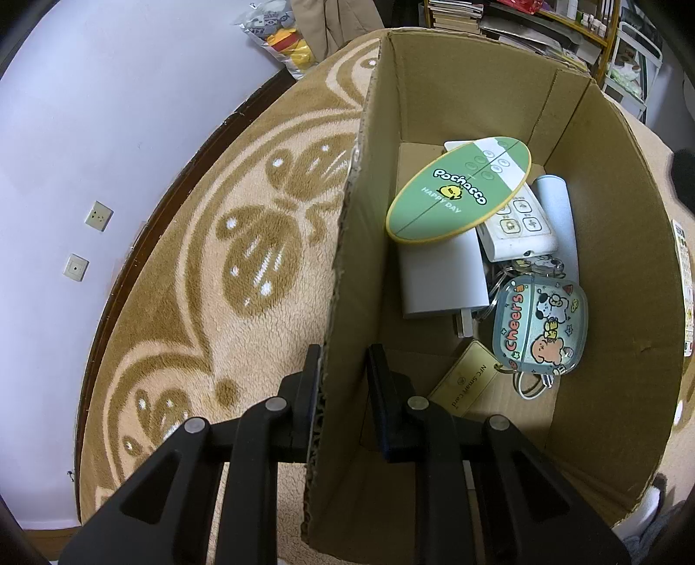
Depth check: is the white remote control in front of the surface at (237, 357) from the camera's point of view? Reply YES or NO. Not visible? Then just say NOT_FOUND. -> YES
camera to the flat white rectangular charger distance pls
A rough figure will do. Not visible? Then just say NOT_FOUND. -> 14 centimeters
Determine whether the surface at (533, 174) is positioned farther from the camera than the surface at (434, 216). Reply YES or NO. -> YES
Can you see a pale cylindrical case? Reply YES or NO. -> YES
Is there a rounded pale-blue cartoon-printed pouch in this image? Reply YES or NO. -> YES
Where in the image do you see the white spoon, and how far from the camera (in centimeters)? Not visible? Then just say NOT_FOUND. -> NOT_FOUND
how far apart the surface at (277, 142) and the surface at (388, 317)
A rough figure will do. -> 22 centimeters
